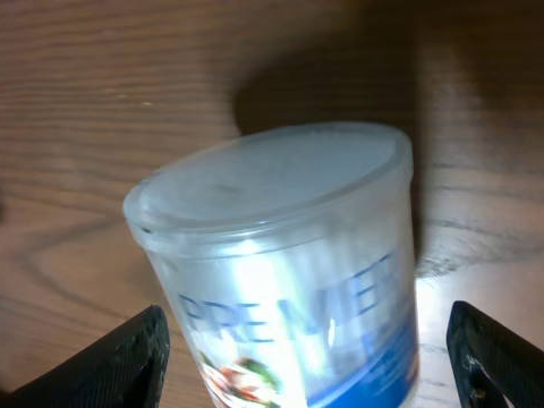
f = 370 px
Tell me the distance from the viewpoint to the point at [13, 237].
Close to 241 mm.
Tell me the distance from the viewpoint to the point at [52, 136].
Close to 191 mm.
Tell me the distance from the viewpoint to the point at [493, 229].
Close to 128 mm.
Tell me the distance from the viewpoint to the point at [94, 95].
Close to 171 mm.
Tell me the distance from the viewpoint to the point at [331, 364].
Close to 97 mm.
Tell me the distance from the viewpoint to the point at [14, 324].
Close to 290 mm.
